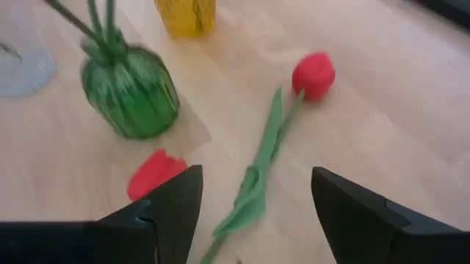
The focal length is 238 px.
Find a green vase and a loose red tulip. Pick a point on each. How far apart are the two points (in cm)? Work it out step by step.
Green vase: at (132, 87), depth ≈ 16.0 cm
Loose red tulip: at (313, 75), depth ≈ 19.6 cm
Offset across the image ≈ 13.6 cm
Depth offset = 19.6 - 16.0 = 3.6 cm
Total distance = sqrt(offset across the image^2 + depth offset^2) = sqrt(13.6^2 + 3.6^2) = 14.1 cm
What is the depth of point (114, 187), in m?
0.181
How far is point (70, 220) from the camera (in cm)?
17.0
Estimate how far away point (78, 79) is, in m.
0.236
